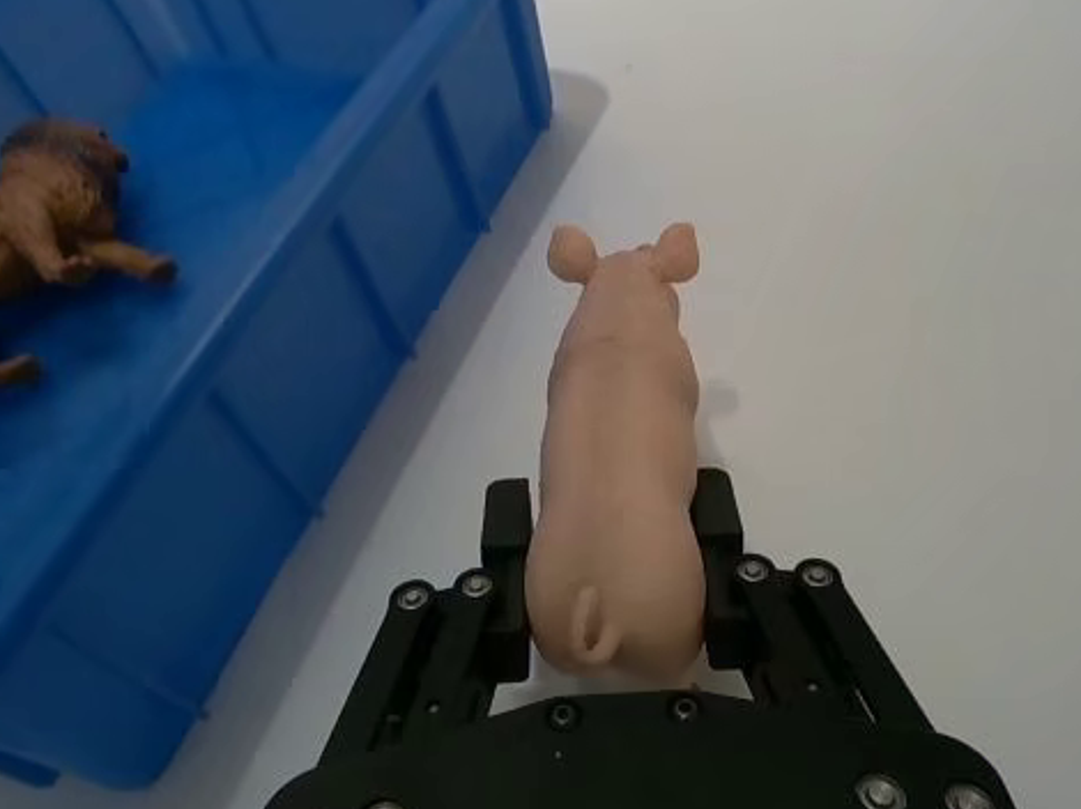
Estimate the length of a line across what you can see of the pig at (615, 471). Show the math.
Actual size: about 7.9 cm
Endpoints: (615, 253), (615, 672)
Size in pixels = 672 - 253 = 419 px
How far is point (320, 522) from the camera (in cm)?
21.3
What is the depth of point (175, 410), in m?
0.157
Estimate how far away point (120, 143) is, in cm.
31.9
